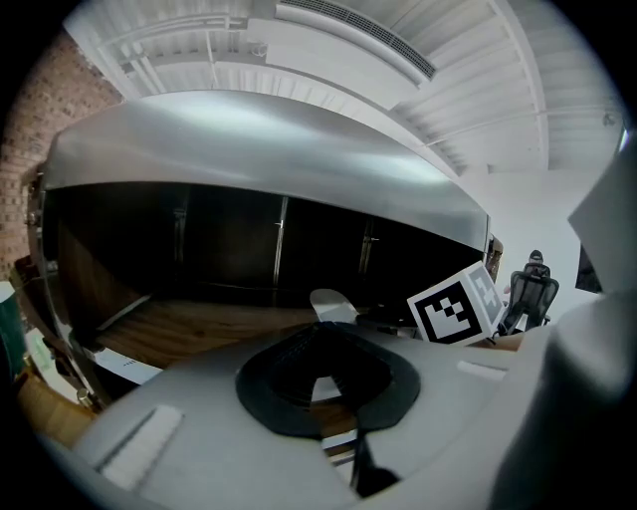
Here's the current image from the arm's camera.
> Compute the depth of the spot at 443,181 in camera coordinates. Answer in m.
approximately 0.135 meters
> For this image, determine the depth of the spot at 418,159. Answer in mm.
approximately 119 millimeters
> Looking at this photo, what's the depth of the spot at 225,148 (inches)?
approximately 3.0 inches
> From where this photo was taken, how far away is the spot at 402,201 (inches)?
approximately 4.8 inches
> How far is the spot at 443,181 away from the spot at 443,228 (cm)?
approximately 5.5 centimeters
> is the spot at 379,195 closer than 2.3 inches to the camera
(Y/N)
N
